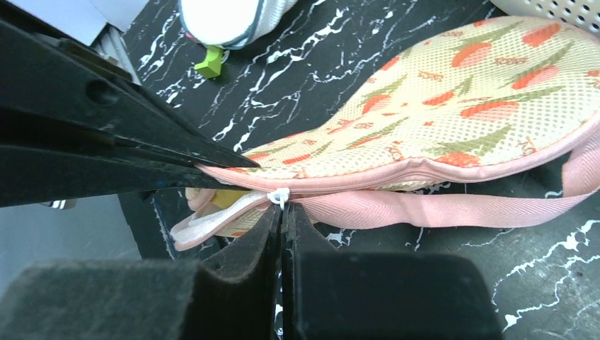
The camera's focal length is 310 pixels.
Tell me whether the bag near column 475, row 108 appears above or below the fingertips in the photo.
Above
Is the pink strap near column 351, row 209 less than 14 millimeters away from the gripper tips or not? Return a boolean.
False
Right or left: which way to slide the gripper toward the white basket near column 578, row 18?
Right
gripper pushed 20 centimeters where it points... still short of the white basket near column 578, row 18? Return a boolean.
False
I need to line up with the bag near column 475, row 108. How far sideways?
Right by 11.3 centimeters
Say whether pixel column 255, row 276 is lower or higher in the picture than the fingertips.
Lower
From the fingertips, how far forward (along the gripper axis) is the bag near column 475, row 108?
About 6.1 centimeters
